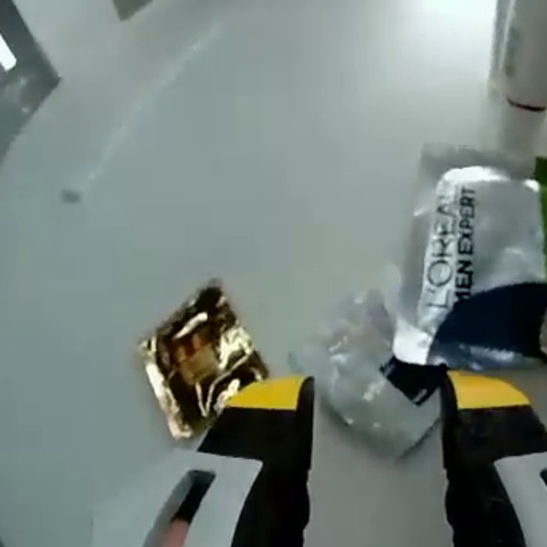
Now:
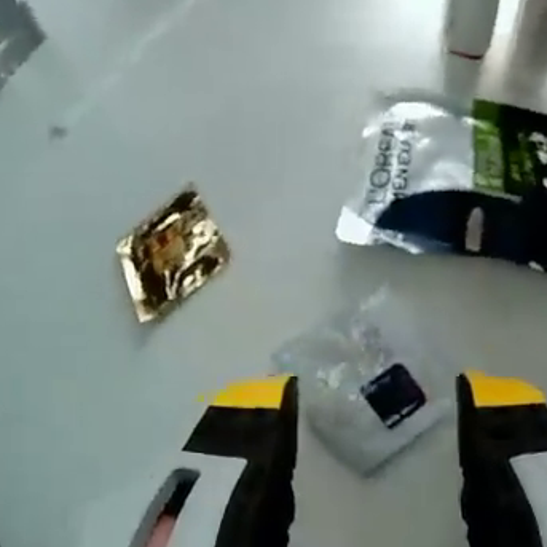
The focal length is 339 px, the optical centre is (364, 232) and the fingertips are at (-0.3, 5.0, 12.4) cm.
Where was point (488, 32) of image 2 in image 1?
out of view
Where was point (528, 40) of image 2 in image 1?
out of view
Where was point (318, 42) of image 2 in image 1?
[346, 88]
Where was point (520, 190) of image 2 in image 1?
out of view
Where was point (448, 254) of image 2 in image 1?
[521, 367]
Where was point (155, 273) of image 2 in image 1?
[185, 384]
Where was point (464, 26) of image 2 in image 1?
[526, 71]
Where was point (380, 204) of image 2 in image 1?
[441, 309]
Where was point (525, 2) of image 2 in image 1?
out of view
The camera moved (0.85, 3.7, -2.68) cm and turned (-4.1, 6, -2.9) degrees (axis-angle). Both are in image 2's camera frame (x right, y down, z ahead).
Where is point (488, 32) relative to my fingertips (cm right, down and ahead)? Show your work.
Same point in image 1: out of view, so can't triangulate
Depth by eye ≈ 16.4 cm
Right of the camera ≈ 7.3 cm
Down from the camera ≈ -11.8 cm
Offset = (right, down, depth) − fingertips = (7.3, -11.8, 16.4) − (-0.3, 5.0, 12.4) = (7.6, -16.8, 4.0) cm
Between the fingers? no
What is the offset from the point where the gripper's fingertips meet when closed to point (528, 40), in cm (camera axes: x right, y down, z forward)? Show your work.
Same point in image 1: out of view, so can't triangulate
Depth by eye ≈ 17.4 cm
Right of the camera ≈ 10.6 cm
Down from the camera ≈ -12.4 cm
Offset = (right, down, depth) − fingertips = (10.6, -12.4, 17.4) − (-0.3, 5.0, 12.4) = (10.9, -17.4, 5.0) cm
Between the fingers? no
